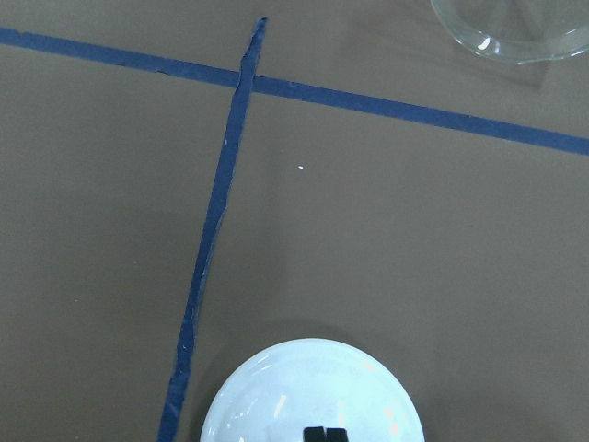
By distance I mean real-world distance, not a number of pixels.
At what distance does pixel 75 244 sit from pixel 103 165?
0.045 meters

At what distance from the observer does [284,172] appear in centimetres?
23.6

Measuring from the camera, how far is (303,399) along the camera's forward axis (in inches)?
8.42

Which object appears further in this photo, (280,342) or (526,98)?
(526,98)

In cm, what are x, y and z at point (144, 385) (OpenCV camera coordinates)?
(-7.7, 8.3, 21.9)

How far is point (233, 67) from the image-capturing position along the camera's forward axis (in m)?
0.244

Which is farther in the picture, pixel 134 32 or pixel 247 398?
pixel 134 32

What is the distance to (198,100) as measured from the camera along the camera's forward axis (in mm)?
241

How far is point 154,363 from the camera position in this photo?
8.70 inches

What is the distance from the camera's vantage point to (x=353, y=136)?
239 mm

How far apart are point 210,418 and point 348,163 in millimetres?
149

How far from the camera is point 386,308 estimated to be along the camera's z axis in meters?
0.226

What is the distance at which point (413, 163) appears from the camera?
0.778 ft

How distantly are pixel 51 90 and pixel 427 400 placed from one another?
0.265 meters

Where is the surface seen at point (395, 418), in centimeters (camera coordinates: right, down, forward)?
(5.0, 9.7, 21.3)

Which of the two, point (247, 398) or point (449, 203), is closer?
point (247, 398)

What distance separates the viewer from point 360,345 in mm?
223

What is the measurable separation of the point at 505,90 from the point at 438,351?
0.151 m

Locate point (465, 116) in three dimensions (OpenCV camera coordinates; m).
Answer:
(0.096, -0.060, 0.241)

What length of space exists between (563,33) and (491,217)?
0.393 feet

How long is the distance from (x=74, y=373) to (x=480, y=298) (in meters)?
0.216
